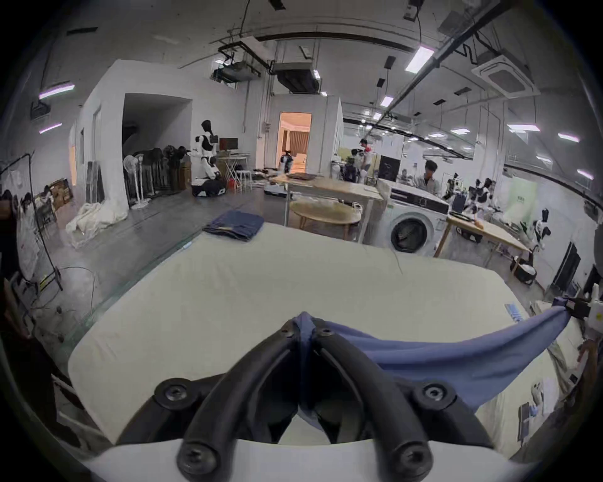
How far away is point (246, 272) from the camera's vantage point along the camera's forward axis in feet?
2.06

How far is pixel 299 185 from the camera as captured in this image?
1.48 m

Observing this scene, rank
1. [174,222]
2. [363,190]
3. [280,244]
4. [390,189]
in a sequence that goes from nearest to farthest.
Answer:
[280,244] → [390,189] → [363,190] → [174,222]

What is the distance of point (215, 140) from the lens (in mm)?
2906

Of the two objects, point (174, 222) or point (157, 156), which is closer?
point (174, 222)

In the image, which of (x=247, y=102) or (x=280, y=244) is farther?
(x=247, y=102)

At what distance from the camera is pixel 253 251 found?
751 millimetres

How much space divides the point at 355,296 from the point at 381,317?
0.398 ft

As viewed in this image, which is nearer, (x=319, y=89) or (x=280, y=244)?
(x=280, y=244)

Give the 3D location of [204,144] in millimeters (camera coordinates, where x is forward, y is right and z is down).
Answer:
(2782, -1869, -1864)

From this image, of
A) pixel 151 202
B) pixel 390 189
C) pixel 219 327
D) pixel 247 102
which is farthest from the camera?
pixel 247 102

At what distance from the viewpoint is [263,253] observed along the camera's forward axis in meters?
0.75

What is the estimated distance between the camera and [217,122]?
409.6 centimetres

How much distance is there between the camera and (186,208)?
2686 mm

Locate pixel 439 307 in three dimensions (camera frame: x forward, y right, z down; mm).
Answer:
(551, 556, 269)

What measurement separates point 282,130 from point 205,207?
15.670 feet

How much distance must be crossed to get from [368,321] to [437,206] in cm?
130.0

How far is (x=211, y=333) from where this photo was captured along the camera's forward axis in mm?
391

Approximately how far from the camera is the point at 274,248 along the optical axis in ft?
2.62

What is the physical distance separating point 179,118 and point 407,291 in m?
5.66

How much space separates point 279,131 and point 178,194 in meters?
4.16

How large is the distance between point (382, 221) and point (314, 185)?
0.65 meters

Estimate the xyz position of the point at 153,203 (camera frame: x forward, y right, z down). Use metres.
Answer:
(2.819, -3.065, -0.787)
